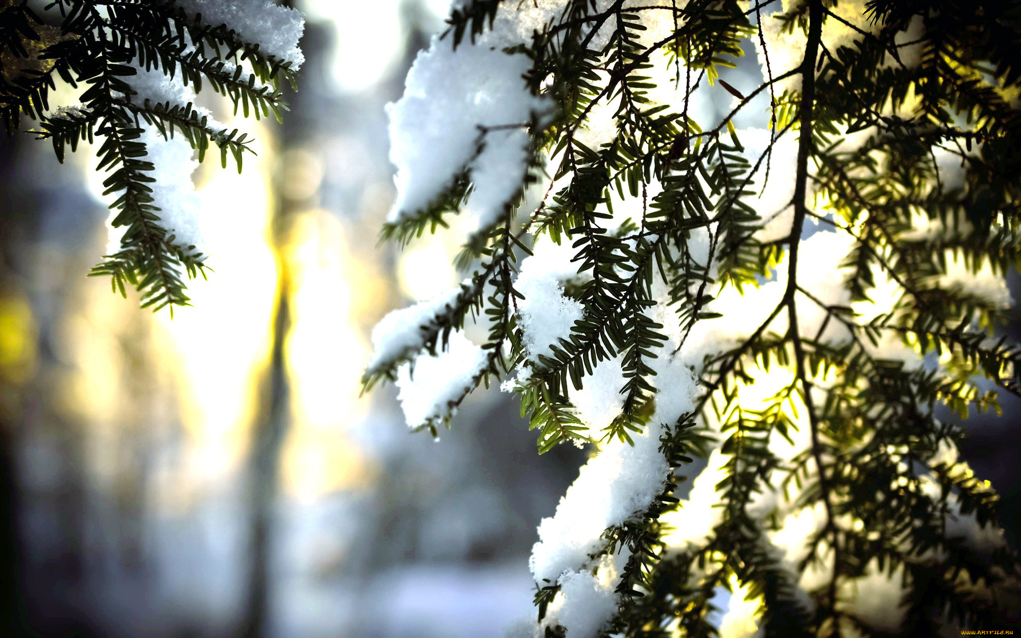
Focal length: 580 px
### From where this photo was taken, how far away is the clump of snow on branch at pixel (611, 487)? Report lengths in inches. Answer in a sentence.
I'd estimate 9.0 inches.

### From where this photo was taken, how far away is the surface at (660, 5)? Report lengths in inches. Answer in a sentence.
I'd estimate 9.8 inches.

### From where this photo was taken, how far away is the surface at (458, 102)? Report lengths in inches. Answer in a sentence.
I'd estimate 7.0 inches.

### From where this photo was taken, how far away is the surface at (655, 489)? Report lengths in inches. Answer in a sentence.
I'd estimate 8.5 inches.

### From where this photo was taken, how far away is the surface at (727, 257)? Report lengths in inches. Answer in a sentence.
I'd estimate 10.1 inches.

